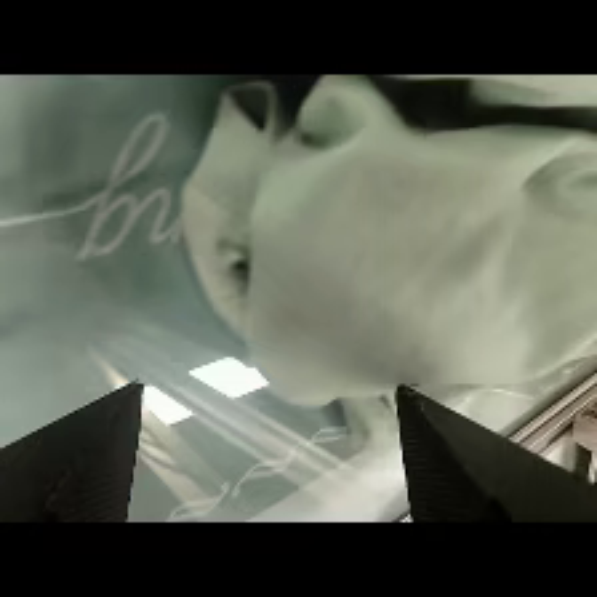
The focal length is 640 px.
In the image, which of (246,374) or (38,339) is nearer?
(38,339)

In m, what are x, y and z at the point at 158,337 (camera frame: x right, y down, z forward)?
(-0.038, 0.009, 0.203)

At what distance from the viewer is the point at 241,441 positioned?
24.2cm

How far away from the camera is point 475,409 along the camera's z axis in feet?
1.222

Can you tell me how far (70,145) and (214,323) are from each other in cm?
7.6

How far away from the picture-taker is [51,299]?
0.177 meters

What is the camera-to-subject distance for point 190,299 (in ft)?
0.684

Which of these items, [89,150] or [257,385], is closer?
[89,150]

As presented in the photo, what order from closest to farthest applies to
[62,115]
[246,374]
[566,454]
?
[62,115]
[246,374]
[566,454]

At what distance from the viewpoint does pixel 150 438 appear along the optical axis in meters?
0.212

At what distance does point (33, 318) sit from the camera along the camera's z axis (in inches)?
6.87

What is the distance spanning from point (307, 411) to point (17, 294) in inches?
5.22

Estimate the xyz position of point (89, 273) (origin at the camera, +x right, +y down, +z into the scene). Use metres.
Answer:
(-0.054, -0.010, 0.182)

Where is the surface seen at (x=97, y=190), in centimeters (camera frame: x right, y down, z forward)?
(-5.0, -3.3, 17.7)

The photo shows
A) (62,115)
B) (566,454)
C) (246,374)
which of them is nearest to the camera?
(62,115)

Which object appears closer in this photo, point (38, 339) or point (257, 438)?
point (38, 339)

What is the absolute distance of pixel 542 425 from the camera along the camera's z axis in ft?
1.436

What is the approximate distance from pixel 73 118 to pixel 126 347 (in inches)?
2.70

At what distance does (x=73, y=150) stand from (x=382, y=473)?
219 mm

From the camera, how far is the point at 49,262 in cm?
17.4

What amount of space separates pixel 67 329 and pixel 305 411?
114mm

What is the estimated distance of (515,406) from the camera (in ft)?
1.337

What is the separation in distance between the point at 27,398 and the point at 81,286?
0.113 ft
